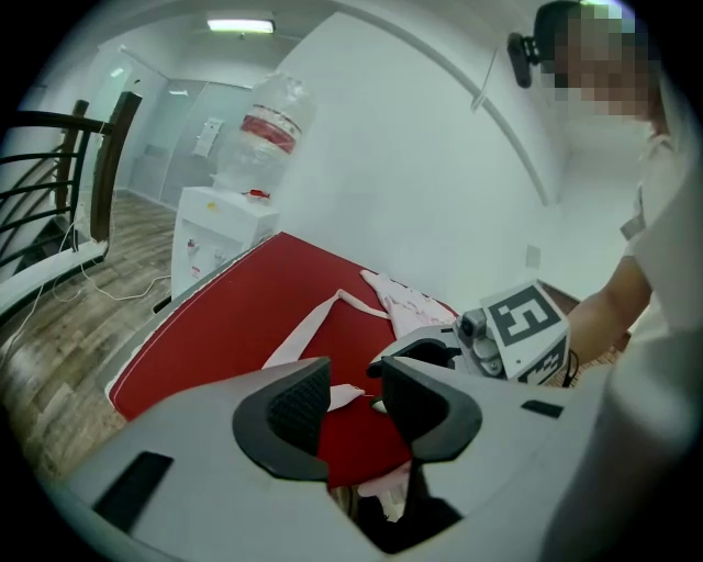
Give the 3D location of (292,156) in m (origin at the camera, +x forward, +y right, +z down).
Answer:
(0.516, -0.231, -0.452)

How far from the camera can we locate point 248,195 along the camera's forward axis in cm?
46.2

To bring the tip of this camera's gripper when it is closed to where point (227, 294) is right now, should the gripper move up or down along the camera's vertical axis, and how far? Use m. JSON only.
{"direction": "up", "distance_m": 0.026}

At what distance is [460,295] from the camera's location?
112.9 centimetres

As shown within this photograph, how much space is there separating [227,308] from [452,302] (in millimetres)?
1309

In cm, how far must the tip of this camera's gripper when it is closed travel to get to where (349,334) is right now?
19.5

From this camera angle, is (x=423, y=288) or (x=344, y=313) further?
(x=423, y=288)

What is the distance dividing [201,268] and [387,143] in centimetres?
93.9

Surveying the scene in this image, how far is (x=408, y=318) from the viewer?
439 mm

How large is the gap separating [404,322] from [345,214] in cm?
57.9

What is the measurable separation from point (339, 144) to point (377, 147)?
7.03 inches

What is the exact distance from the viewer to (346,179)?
2.321ft

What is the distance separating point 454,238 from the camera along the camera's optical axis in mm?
939

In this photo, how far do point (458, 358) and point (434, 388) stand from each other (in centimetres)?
11.4

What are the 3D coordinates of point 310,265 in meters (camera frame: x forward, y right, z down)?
(0.528, -0.145, -0.041)

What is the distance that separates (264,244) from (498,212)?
4.744 ft

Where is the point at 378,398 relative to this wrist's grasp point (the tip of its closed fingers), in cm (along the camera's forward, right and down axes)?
(7.9, 2.3, 10.7)

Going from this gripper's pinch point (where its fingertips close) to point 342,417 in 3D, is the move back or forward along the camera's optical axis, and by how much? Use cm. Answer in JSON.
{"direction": "forward", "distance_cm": 3.8}

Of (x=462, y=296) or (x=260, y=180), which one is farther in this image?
(x=462, y=296)

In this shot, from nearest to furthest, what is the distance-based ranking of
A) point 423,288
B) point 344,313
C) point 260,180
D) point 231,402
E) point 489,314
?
1. point 231,402
2. point 489,314
3. point 344,313
4. point 260,180
5. point 423,288

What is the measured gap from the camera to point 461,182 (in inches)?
31.85

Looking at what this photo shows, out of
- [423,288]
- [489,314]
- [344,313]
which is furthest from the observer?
[423,288]

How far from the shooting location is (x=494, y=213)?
932mm

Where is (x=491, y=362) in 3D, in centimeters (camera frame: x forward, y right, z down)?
(11.4, 12.3, 7.7)

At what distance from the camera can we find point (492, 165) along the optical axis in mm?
791

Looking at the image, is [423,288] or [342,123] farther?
[423,288]

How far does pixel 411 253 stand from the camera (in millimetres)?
917
